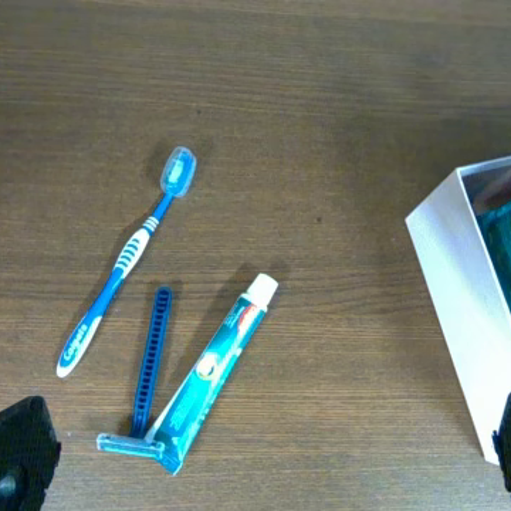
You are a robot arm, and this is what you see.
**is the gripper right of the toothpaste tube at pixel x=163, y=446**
Yes.

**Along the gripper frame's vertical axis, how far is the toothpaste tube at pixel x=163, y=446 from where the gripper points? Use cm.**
17.1 cm down.

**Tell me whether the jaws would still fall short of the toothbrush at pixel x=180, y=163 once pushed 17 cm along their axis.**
Yes.

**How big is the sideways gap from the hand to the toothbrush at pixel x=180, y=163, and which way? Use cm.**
7.5 cm left.

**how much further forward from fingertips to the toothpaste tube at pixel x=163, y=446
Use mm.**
Approximately 144 mm.

